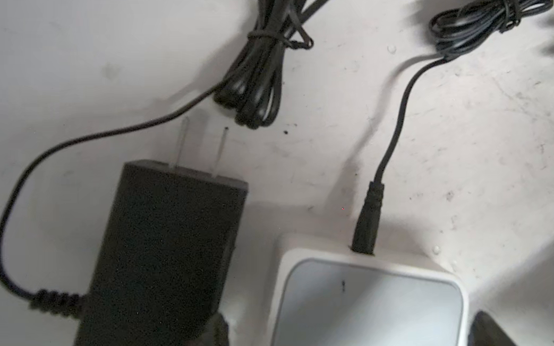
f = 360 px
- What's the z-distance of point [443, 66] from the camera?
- approx. 13.7 cm
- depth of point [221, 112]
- approx. 13.3 cm
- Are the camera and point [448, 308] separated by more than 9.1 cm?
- yes
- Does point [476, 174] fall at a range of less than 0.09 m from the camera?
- no
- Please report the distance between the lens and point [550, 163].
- approx. 14.5 cm
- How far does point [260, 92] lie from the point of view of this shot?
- approx. 11.8 cm
